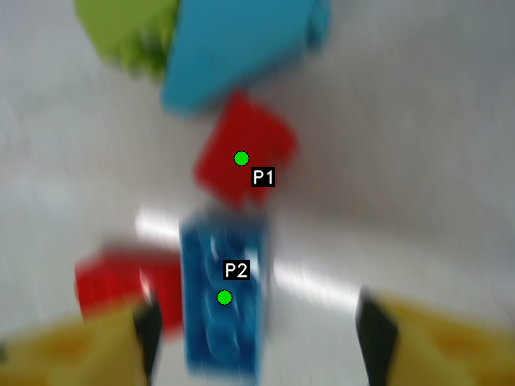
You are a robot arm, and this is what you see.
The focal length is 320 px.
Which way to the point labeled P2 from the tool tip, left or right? left
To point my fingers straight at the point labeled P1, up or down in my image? up
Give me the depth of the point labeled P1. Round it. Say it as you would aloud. ten centimetres
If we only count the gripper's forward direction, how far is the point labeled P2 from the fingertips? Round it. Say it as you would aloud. three centimetres
